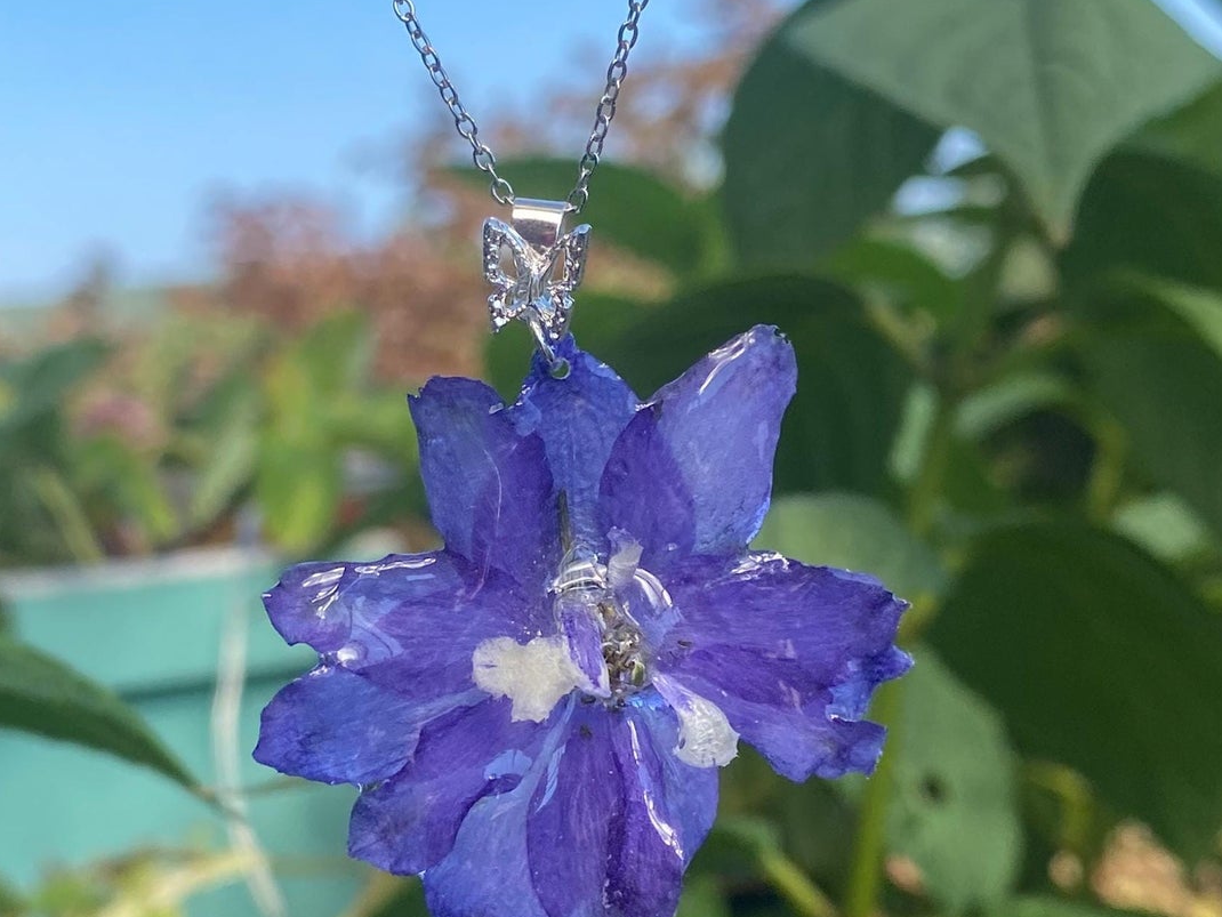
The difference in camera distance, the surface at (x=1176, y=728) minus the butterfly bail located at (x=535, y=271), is 7.4 centimetres.
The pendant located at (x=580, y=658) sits 14.1 centimetres from the camera.
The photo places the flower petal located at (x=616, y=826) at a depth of 14.3 centimetres.
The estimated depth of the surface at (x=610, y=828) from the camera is 14.3 centimetres.
